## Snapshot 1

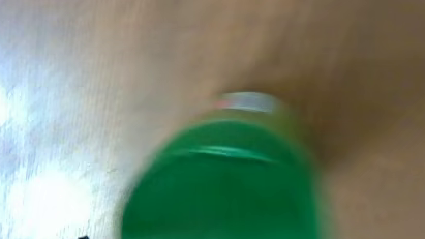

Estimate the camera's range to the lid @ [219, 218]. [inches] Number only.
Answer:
3.9
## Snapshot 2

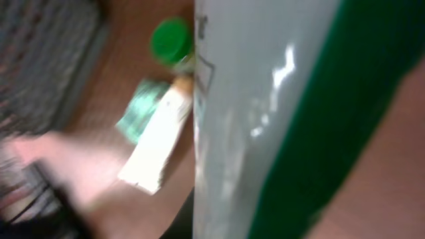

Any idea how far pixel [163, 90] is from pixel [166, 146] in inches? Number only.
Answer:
4.3
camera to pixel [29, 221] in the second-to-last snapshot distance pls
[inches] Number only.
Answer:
8.6
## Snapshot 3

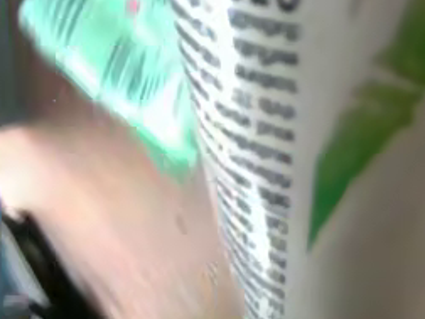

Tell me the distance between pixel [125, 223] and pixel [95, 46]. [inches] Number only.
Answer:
5.6
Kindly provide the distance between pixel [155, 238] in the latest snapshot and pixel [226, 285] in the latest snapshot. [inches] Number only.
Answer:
2.3
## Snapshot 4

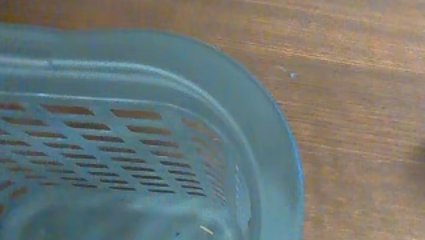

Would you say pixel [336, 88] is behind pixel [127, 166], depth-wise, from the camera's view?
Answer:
Yes.
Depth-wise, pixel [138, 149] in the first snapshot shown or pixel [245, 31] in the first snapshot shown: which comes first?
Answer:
pixel [245, 31] in the first snapshot shown
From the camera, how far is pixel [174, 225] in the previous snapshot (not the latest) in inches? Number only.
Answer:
9.5
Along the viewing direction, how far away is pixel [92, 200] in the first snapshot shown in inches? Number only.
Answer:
8.1
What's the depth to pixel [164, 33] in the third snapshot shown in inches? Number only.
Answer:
6.0
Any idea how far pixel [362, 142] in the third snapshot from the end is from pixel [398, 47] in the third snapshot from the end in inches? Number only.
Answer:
5.4
